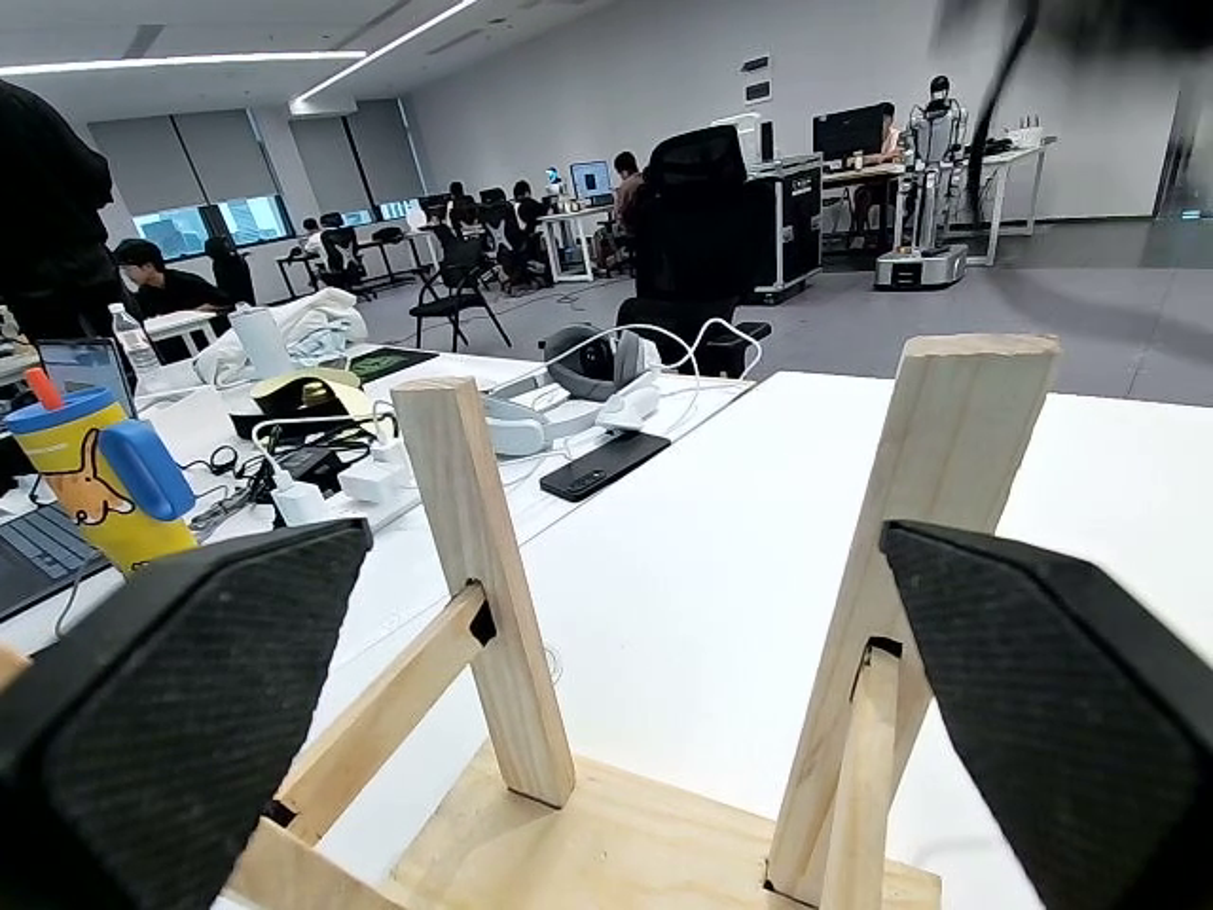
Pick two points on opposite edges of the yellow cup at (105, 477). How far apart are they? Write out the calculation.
Real size ≈ 11.5 cm
Edges: (62, 507), (161, 440)
Size in the image = √((161 − 62)² + (507 − 440)²) = 120 px
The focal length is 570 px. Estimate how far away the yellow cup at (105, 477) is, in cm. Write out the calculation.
Depth = focal length × real size / size in the image = 570 × 11.5 / 120 = 54.6 cm
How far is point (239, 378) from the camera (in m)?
1.313
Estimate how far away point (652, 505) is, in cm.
58.6
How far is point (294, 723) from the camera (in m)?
0.075
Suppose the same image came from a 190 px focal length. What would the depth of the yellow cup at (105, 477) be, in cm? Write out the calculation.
Depth = focal length × real size / size in the image = 190 × 11.5 / 120 = 18.2 cm
